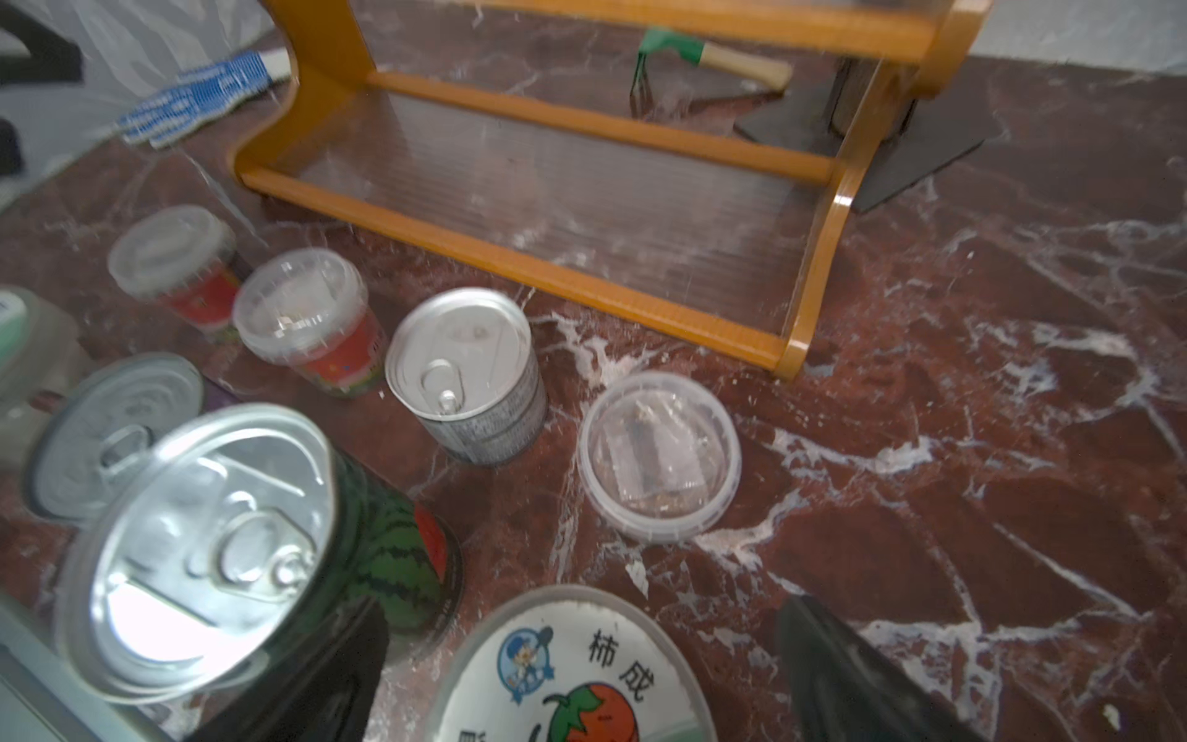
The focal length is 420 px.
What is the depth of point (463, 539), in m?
0.230
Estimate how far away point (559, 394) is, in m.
0.269
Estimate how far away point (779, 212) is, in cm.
32.6
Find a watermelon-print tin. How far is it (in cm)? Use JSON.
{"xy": [211, 564], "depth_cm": 11.8}
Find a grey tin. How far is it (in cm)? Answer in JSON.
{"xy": [462, 360], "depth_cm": 21.7}
